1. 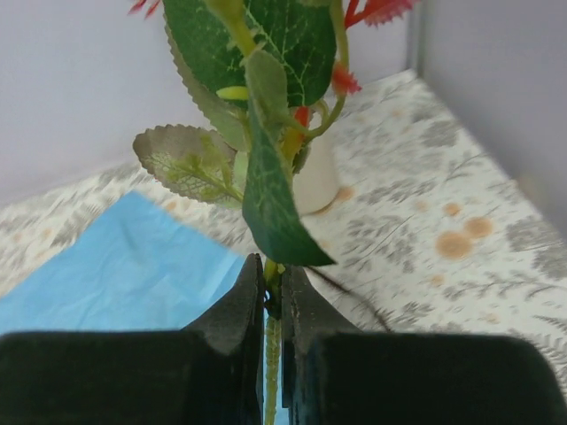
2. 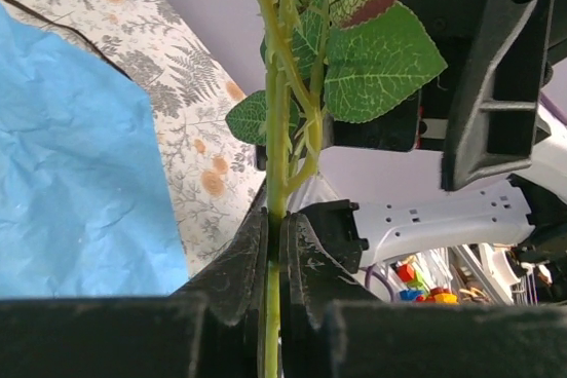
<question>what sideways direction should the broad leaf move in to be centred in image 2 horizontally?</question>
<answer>left</answer>
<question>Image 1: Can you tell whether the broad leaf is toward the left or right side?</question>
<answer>left</answer>
